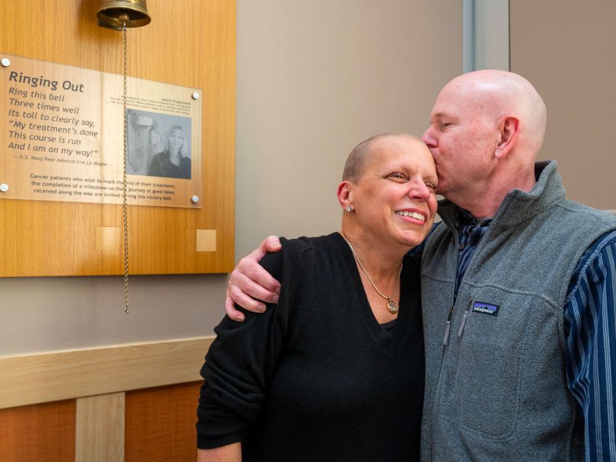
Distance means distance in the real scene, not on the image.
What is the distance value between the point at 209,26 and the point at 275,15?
0.30m

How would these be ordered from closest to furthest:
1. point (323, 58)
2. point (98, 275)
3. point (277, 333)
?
point (277, 333)
point (98, 275)
point (323, 58)

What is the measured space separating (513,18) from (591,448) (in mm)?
1963

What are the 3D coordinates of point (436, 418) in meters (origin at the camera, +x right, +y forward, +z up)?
(0.28, 1.28, -0.41)

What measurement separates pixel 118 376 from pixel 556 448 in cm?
107

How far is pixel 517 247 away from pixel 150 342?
99 centimetres

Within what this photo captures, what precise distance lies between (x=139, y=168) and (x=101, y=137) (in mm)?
129

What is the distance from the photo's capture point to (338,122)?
209cm

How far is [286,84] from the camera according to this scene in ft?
6.40

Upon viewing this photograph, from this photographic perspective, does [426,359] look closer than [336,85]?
Yes

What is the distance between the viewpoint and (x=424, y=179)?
1386 millimetres

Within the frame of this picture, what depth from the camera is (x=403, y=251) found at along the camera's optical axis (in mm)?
1413

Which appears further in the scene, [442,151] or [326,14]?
[326,14]

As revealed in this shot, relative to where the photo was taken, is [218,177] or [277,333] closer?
[277,333]

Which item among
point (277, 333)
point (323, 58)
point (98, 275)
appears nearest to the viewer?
point (277, 333)

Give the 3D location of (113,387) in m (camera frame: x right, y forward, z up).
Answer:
(-0.52, 1.54, -0.42)

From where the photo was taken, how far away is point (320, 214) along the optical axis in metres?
2.04

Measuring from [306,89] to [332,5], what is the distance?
1.12 feet

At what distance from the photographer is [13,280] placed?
1417 mm

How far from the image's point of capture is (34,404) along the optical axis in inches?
56.3

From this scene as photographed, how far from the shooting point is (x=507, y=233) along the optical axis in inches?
51.1

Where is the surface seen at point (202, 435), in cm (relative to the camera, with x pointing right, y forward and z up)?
(-23, 126, -45)

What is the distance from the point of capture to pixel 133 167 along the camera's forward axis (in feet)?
5.18
